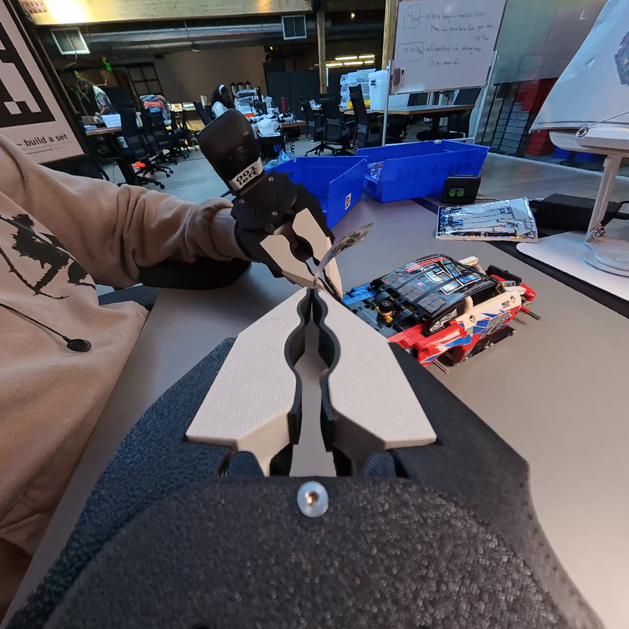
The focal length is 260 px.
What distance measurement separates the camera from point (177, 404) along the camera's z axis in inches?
2.83

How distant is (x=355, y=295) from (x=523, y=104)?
226.62 inches

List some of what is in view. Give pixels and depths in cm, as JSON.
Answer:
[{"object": "long printed sticker", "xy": [350, 238], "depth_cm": 18.6}, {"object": "shiny sticker sheet", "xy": [486, 221], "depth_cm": 51.1}]

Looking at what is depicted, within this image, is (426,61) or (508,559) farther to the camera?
(426,61)

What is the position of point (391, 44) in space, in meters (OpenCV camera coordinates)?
(1.240, -4.341, 4.241)

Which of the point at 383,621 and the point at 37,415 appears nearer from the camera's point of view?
the point at 383,621

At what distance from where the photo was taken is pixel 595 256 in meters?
0.399

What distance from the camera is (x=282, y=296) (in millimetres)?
397

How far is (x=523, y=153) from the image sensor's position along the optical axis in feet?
13.674

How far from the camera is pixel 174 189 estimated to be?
4.016 m

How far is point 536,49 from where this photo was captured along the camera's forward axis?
351.7cm

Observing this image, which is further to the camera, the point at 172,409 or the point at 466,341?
the point at 466,341

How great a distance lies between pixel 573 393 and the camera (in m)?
0.237

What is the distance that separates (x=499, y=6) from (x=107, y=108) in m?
5.222

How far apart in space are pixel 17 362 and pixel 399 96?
15.948 ft

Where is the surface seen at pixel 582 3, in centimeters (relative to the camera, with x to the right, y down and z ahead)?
(305.1, -354.8, 300.7)

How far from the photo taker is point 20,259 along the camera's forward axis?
0.264 m

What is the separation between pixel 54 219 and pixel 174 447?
458 mm
